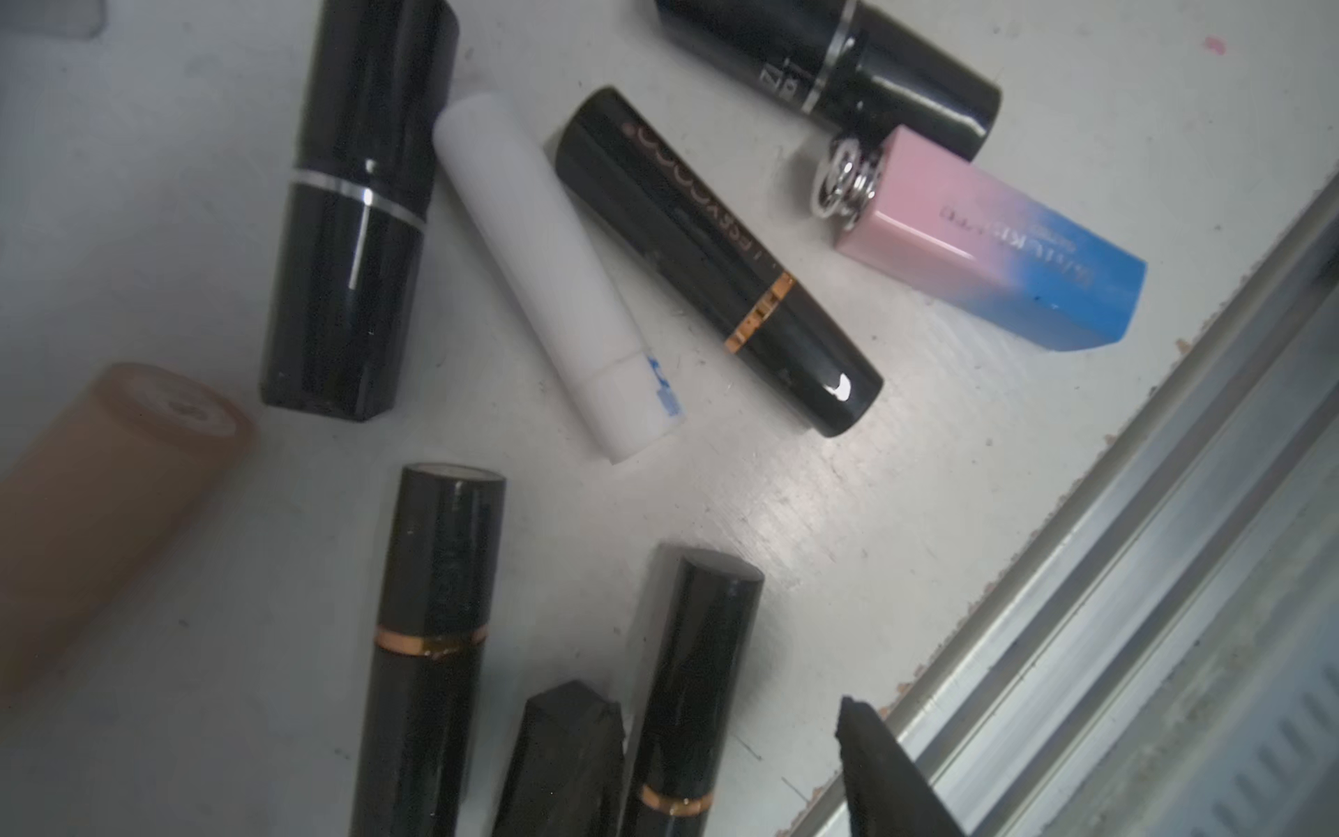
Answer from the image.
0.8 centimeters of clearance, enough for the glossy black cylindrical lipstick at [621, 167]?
Nope
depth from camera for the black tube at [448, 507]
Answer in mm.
~90 millimeters
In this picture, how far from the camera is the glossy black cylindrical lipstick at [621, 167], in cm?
~9.4 centimeters
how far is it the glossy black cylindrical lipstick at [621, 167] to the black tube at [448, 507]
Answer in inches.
~2.8 inches
